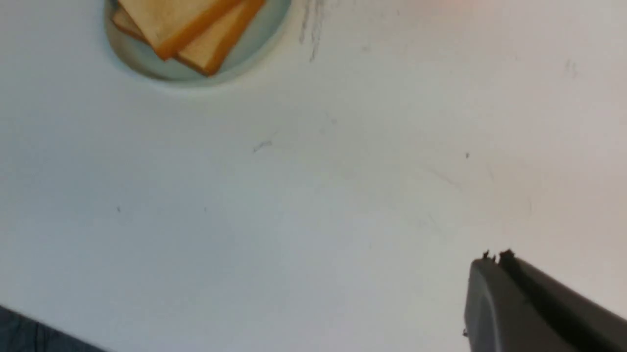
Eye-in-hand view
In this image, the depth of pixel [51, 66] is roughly 0.436 m.
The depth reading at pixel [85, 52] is 0.434 m.
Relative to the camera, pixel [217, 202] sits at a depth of 0.359 m.
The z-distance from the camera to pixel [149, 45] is 0.383 m.
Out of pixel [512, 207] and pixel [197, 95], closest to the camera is pixel [512, 207].
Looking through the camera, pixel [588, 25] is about 0.353 m away.
